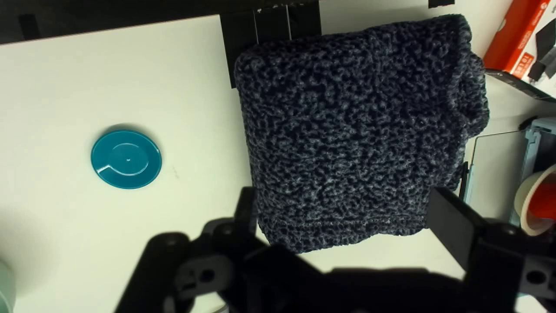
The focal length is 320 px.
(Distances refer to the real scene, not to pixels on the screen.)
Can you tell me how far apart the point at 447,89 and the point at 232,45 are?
0.307 metres

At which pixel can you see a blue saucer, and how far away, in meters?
(126,159), 0.490 meters

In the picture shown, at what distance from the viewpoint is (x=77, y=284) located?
1.779ft

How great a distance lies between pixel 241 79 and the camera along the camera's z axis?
0.409 m

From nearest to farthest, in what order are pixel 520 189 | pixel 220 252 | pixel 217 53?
pixel 220 252
pixel 217 53
pixel 520 189

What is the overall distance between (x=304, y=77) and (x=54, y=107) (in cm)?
35.8

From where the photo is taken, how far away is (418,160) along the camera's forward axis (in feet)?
1.413

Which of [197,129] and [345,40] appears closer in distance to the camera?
[345,40]

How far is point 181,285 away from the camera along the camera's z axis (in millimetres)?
101

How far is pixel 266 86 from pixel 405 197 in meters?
0.249

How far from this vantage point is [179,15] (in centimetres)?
45.6

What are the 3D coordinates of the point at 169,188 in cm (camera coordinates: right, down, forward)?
(-18.1, 5.1, 52.7)

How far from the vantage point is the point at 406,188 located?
1.452 ft

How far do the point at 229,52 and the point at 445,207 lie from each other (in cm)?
40.6

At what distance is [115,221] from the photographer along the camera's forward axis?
0.525m

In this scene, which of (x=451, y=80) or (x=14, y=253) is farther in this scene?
(x=14, y=253)

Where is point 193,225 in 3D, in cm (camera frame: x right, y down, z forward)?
(-15.0, 12.0, 56.2)

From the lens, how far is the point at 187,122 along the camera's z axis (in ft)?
1.633
